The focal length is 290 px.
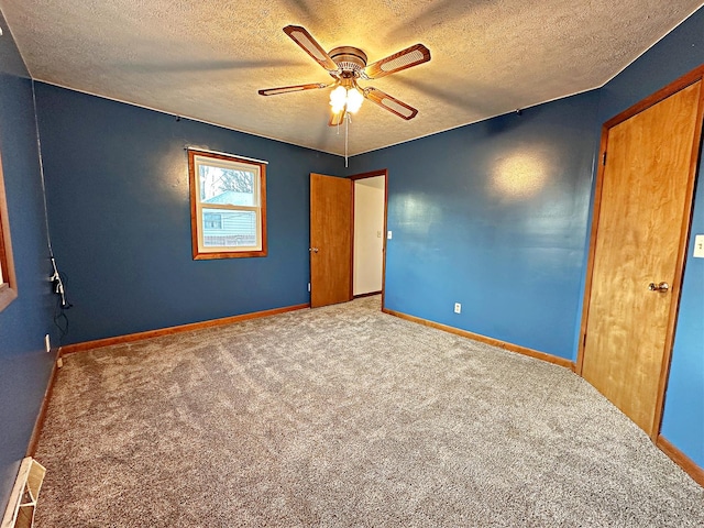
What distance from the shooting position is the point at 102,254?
9.25 feet

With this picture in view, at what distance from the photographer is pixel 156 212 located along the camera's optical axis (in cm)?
310

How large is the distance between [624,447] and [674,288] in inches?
36.8

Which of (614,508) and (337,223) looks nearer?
(614,508)

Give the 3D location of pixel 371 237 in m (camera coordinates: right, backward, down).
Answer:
(0.36, -5.46, -0.51)

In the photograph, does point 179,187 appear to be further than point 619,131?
Yes

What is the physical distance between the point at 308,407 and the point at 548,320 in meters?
2.34

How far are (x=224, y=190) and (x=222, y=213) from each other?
11.2 inches

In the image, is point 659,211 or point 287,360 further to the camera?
point 287,360

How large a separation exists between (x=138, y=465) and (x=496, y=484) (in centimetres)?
176

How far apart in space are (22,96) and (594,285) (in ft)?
14.7

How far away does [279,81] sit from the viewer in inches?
92.6

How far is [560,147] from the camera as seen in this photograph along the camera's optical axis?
102 inches

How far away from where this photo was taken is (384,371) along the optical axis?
8.06 ft

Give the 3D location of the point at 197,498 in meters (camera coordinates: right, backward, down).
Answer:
(-0.68, -1.27, 1.03)

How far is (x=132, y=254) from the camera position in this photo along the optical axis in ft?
9.80

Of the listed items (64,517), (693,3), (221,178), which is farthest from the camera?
(221,178)

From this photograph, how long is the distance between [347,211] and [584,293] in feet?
10.7

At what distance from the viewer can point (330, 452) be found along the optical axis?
1.55m

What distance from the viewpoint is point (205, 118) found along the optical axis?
3.18 m

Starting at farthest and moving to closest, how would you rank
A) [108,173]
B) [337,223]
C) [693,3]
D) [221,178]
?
[337,223] > [221,178] > [108,173] > [693,3]

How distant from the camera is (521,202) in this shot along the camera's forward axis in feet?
9.36

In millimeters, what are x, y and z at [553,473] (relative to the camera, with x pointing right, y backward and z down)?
(1006, -1440, 1044)
